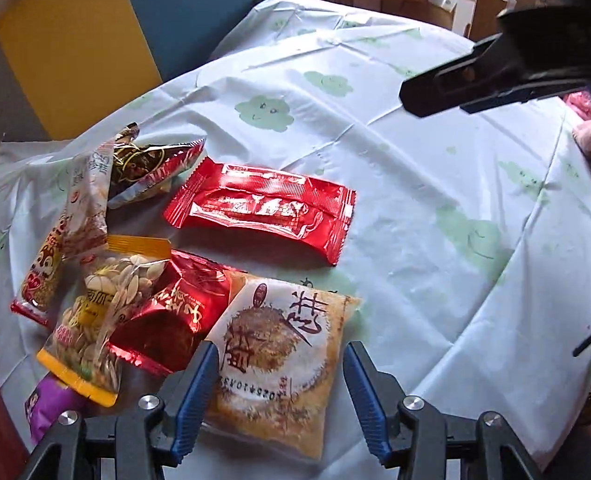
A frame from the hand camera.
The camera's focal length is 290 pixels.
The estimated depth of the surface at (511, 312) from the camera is 14 cm.
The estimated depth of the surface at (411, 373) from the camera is 13 cm.
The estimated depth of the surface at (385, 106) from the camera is 26 cm.
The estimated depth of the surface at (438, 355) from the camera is 13 cm.
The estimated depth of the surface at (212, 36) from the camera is 70 cm.
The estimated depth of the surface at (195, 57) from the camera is 71 cm.
